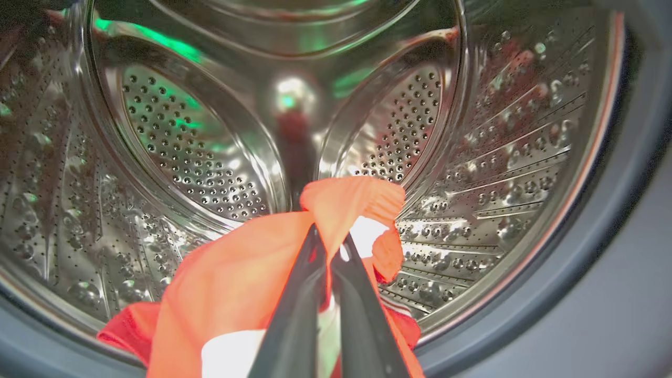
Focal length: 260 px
Would you say point column 554, row 126 or point column 570, row 222 is farther from the camera? Tell me briefly. Answer: Point column 554, row 126.
How far does the camera sit from the steel drum at pixel column 210, row 157? Use millimeters. Answer in a sentence. Answer: It's roughly 392 millimetres from the lens.
Please tell me the depth of point column 470, row 200 as seen from the camera. Use millimeters. Tell me briefly. Answer: Looks like 348 millimetres.
Estimate the real-world distance between point column 421, row 109 and the steel drum at pixel column 210, row 157. Use millimeters. Tell me briefly. Answer: Close to 332 millimetres.
